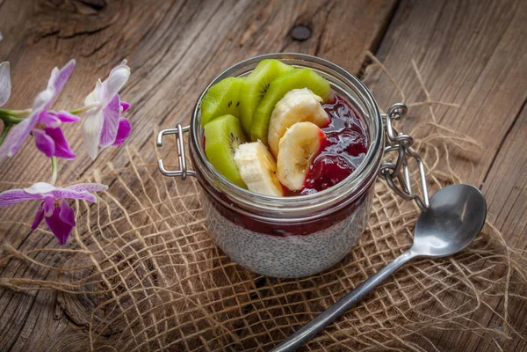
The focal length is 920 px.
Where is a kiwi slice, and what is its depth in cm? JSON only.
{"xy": [279, 93], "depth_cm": 43.1}
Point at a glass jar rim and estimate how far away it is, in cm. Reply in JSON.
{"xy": [306, 201], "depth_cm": 40.8}
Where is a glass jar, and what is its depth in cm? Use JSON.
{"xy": [287, 217], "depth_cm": 41.7}
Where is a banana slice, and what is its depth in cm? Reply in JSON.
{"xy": [295, 114], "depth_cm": 42.4}
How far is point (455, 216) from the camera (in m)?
0.492
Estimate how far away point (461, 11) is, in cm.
58.4
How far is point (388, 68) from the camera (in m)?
0.565
